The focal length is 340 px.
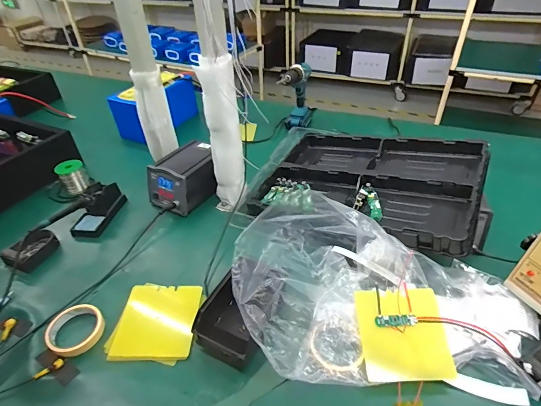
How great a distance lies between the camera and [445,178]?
28.46 inches

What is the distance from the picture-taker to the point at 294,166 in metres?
0.893

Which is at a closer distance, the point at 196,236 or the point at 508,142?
the point at 196,236

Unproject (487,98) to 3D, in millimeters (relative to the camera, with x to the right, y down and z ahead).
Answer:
(1536, -744, 2443)

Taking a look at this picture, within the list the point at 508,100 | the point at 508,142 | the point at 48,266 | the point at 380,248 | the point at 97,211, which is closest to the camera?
the point at 380,248

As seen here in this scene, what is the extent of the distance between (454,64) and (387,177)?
131.6 centimetres

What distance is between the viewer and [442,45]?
8.028 feet

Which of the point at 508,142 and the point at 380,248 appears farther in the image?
the point at 508,142

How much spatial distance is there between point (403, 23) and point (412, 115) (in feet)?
2.147

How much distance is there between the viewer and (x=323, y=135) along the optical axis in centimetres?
100.2

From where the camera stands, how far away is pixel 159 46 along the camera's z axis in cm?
202.2

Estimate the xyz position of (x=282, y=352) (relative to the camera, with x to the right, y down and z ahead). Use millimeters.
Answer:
(18, 223, 516)

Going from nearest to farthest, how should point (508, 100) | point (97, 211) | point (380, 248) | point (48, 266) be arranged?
1. point (380, 248)
2. point (48, 266)
3. point (97, 211)
4. point (508, 100)

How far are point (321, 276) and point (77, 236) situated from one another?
0.586 m

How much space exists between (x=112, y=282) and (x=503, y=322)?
0.719 meters

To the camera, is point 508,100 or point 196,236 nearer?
point 196,236

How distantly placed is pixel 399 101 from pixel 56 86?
228.6 centimetres

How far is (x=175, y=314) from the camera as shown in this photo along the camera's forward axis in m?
0.645

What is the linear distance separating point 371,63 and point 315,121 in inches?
66.13

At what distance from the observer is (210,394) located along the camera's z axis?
518 mm

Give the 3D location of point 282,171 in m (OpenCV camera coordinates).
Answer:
(0.032, -0.081, 0.893)

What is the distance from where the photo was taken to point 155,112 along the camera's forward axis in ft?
2.695

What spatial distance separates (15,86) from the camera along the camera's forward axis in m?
1.264
